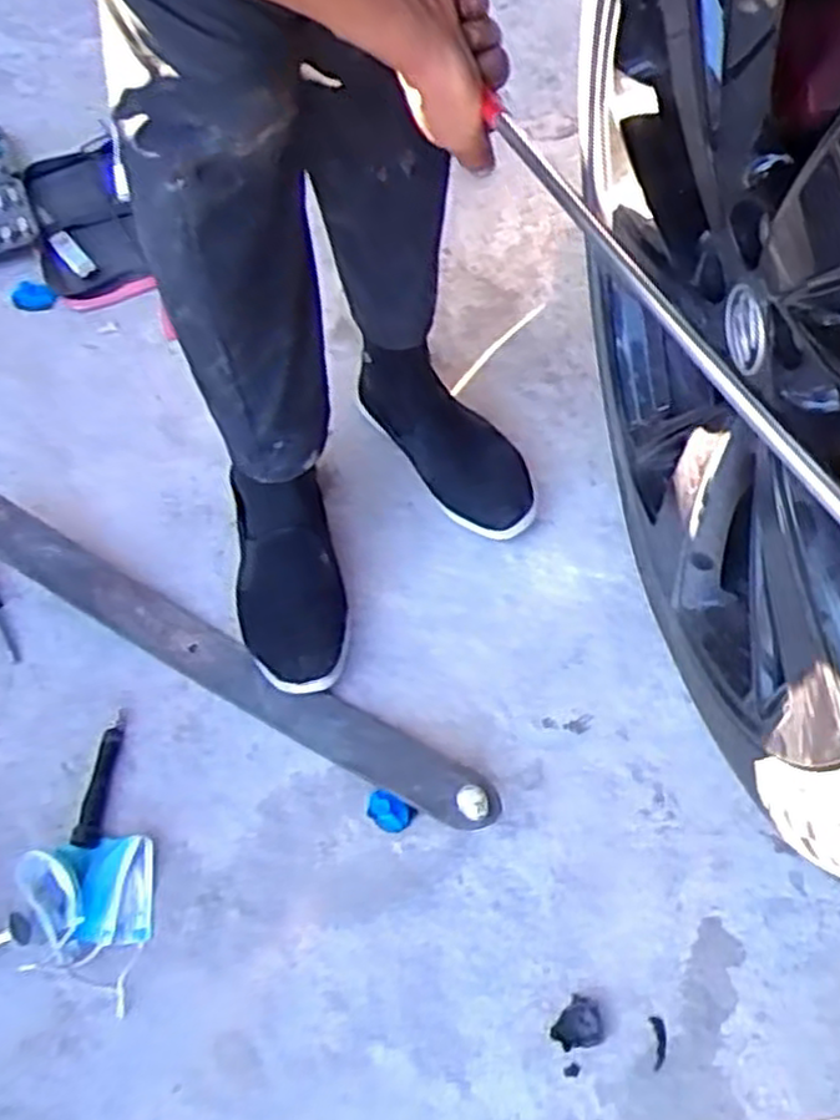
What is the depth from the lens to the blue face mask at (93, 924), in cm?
68.1
